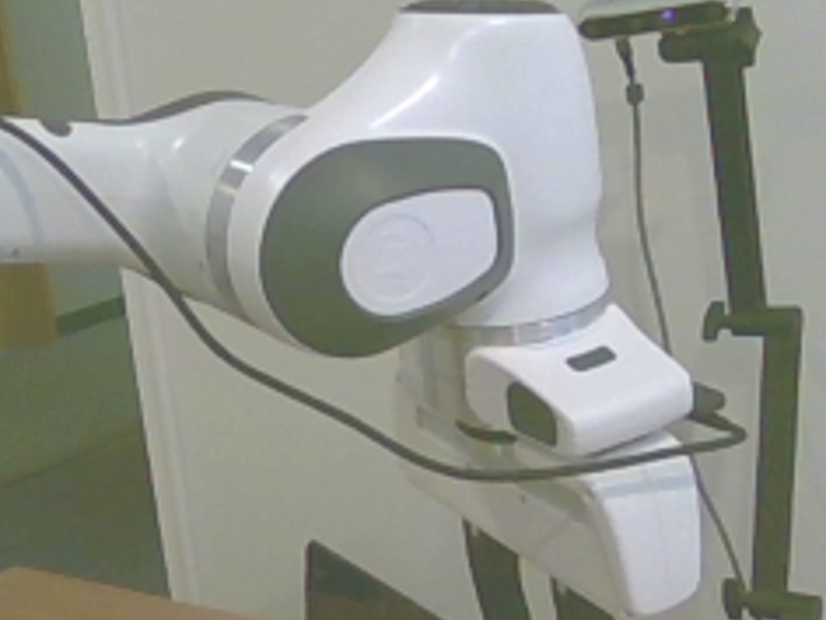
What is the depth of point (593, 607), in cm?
63.1
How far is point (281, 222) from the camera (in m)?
0.51
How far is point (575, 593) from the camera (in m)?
0.63
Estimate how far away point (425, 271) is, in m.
0.53
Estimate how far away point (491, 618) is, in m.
0.71
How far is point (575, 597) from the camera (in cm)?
62.8
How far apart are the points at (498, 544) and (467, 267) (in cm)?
20.7
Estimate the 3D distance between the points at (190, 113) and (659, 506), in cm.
26.0
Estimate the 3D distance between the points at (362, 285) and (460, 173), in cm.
5.7
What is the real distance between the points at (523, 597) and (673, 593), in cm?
14.4
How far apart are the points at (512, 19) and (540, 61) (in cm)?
2.0
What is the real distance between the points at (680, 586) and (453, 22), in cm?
24.8
